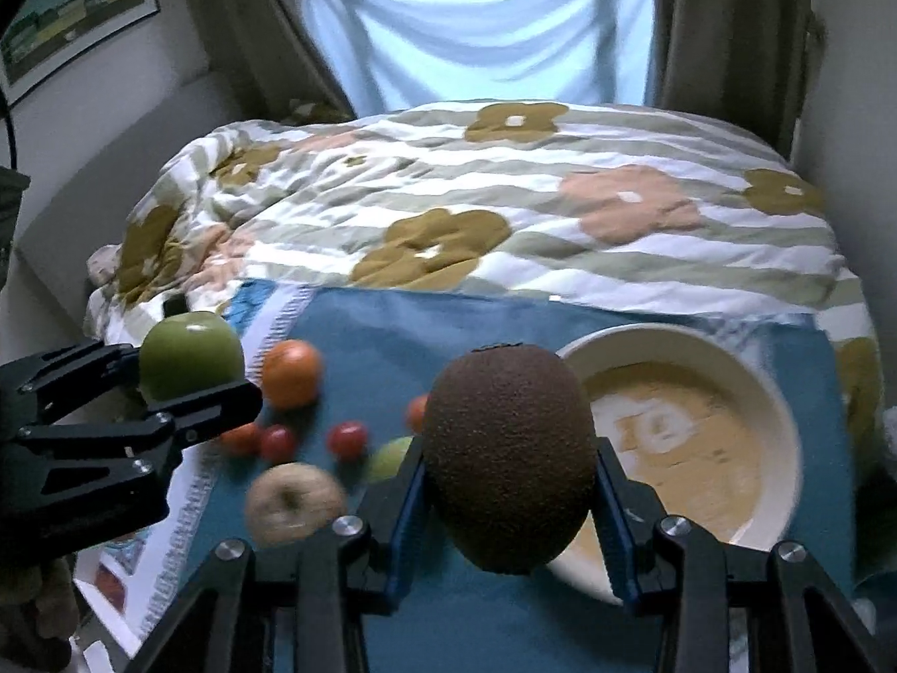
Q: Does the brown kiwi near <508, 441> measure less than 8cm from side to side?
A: yes
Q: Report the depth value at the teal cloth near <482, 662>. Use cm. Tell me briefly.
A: 19.1cm from the camera.
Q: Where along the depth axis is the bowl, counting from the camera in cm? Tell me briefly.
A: Around 26.9cm.
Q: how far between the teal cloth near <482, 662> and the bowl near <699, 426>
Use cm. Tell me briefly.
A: Approximately 22.0cm.
